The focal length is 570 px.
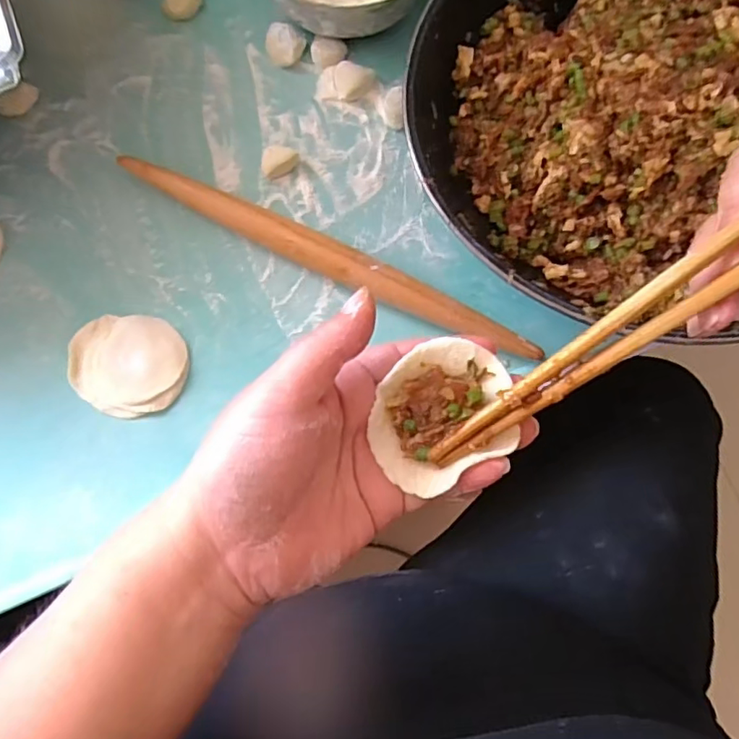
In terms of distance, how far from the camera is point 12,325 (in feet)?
1.297

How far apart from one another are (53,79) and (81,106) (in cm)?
3.0

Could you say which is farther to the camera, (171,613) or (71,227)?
(71,227)

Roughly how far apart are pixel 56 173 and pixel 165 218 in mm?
94

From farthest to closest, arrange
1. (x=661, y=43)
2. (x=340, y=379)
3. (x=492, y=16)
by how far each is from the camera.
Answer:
(x=492, y=16)
(x=661, y=43)
(x=340, y=379)

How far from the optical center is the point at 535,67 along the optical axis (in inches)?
15.10

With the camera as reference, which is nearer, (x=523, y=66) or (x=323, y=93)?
(x=523, y=66)

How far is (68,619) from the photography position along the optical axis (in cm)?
19.5

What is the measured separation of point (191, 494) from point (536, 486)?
0.317 m

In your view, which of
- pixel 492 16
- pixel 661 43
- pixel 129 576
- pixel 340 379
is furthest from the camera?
pixel 492 16

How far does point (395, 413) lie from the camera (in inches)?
9.19

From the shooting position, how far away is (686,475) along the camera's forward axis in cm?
43.9

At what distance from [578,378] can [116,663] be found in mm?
190

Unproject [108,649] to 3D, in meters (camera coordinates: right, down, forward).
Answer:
(-0.087, 0.094, 0.189)

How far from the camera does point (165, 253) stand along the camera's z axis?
1.348 feet

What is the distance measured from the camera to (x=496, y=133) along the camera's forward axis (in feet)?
1.277

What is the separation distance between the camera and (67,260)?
16.15 inches

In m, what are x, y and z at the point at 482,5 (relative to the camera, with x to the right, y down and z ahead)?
(0.080, -0.258, 0.401)

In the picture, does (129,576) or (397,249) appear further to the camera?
(397,249)

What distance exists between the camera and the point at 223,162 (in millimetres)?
430

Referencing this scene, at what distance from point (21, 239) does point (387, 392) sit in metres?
0.334

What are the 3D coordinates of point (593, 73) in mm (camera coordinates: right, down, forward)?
(143, -189, 362)

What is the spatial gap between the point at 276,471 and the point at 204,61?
400 millimetres
